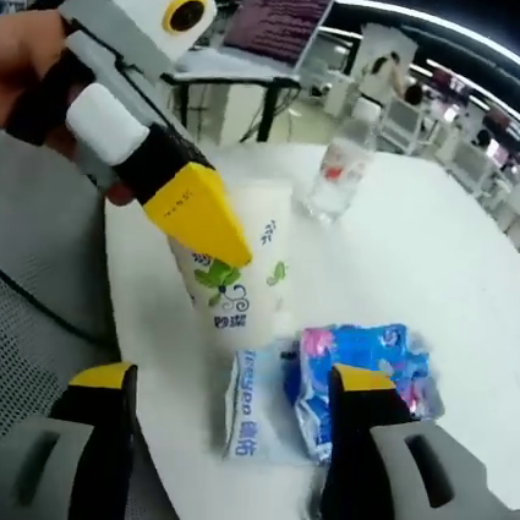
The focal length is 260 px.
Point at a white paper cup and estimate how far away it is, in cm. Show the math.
Location: (240, 301)
Endpoints: (178, 265), (289, 269)
Apparent size = √((289 - 178)² + (269 - 265)²) = 111 px
True size ≈ 5.6 cm
Depth = focal length · true size / apparent size = 260 · 5.6 / 111 = 13.1 cm
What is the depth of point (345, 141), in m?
0.269
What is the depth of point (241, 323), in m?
0.125
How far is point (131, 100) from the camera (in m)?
0.081
